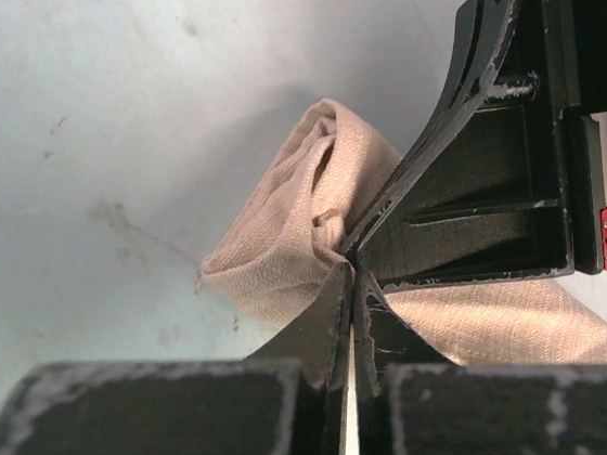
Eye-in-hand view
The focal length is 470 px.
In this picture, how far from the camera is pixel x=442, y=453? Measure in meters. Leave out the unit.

0.030

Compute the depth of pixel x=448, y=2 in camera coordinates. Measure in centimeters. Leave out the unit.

23.2

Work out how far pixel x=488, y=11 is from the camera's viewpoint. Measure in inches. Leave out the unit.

5.7

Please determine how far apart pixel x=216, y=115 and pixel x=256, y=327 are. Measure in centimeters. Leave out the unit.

7.6

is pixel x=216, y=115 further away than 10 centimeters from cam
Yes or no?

Yes

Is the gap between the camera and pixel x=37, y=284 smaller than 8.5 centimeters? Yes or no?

No

